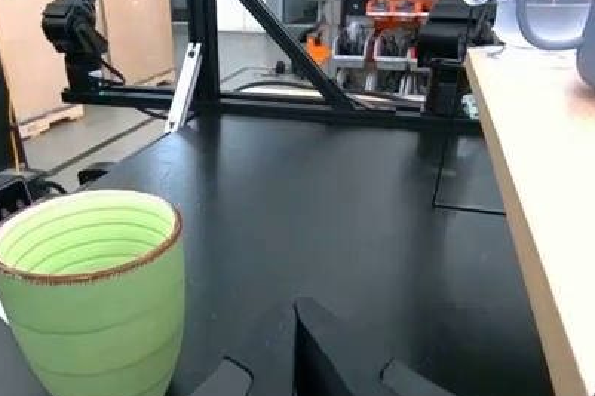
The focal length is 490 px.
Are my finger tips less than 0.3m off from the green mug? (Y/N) Y
